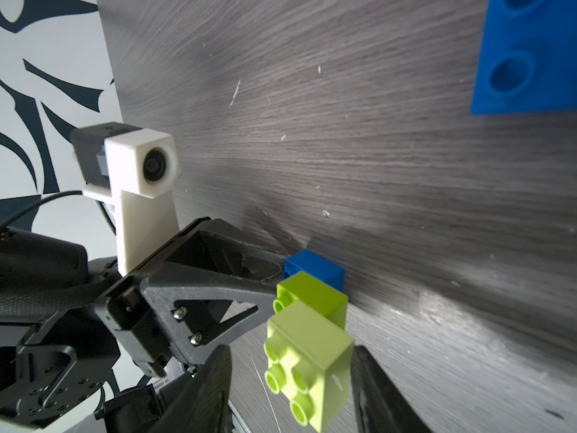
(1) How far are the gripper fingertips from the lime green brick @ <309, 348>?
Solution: 0.6 cm
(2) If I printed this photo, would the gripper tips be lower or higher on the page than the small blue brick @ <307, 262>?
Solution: lower
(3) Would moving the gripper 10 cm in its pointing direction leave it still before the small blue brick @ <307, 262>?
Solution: no
